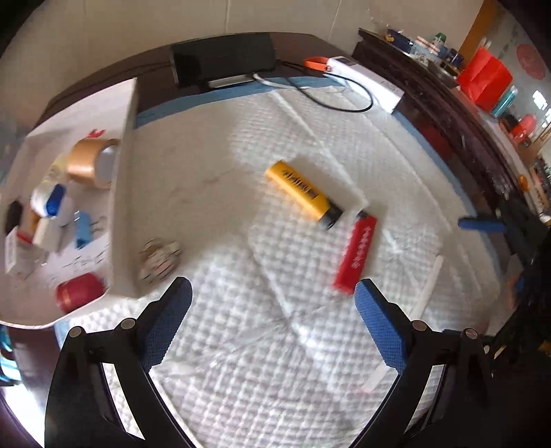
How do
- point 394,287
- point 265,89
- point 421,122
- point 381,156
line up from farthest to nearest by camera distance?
point 421,122 → point 265,89 → point 381,156 → point 394,287

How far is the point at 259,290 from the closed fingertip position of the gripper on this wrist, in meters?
0.028

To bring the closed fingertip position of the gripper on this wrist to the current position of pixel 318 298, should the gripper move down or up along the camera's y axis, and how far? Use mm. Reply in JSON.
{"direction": "down", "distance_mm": 22}

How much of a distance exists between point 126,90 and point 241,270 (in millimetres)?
303

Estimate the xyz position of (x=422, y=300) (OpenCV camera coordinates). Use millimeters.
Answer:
(150, 76, 164)

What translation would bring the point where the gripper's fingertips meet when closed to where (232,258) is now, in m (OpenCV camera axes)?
(-0.031, -0.009, 0.030)

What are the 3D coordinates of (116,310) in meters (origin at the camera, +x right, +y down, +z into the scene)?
(-0.126, 0.069, 0.127)

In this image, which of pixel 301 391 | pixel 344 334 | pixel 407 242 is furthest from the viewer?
pixel 407 242

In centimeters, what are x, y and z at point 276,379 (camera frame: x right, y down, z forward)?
(0.3, 11.3, 12.5)

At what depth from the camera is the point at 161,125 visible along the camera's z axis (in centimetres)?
21.2

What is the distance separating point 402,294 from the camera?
6.47 inches

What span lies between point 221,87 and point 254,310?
0.941 ft

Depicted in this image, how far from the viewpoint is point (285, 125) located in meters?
0.233

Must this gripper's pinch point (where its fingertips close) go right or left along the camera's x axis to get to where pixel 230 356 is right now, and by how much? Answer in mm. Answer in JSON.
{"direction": "left", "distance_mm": 30}

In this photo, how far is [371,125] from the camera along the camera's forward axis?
266mm

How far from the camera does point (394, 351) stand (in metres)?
0.061

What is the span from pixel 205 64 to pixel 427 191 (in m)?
0.354

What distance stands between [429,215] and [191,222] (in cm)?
26.4

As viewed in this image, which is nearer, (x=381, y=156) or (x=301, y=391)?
(x=301, y=391)

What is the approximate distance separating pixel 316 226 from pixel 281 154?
0.085 metres

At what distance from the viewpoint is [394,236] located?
190mm

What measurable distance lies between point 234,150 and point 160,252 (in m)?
0.125

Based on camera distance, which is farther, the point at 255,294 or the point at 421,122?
the point at 421,122

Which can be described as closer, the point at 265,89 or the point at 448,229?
the point at 448,229

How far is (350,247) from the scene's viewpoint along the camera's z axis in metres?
0.169

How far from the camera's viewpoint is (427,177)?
0.242 metres

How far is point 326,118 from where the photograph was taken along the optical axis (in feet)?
0.833
